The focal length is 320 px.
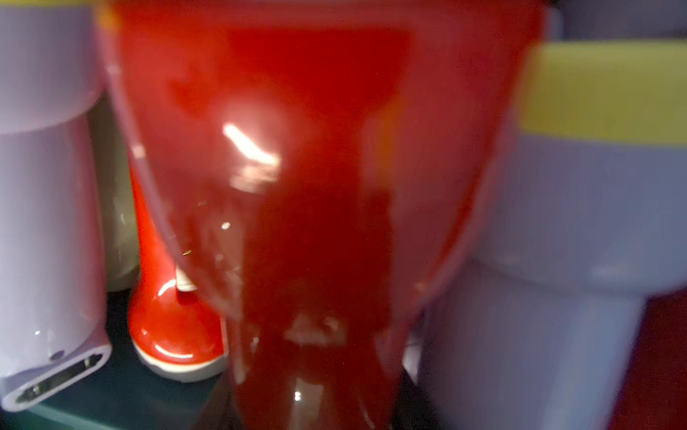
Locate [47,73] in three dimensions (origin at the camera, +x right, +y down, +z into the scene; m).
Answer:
(-0.060, -0.027, 0.057)

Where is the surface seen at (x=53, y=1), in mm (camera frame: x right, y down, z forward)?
(-56, -38, 54)

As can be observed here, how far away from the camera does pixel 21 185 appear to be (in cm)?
6.3

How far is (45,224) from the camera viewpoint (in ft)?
0.23

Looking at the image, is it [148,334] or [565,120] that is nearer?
[565,120]

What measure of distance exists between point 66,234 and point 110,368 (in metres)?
0.05

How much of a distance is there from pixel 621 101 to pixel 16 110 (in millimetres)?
107

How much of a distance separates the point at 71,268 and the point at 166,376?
49 mm

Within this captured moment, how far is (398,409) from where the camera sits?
6.9 cm

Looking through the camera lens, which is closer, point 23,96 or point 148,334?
point 23,96

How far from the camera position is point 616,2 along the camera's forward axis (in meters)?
0.08

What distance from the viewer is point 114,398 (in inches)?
3.89

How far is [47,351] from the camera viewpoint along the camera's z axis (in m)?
0.08

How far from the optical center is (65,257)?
0.08m

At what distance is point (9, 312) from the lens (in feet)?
0.24

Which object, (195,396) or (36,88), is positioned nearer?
(36,88)
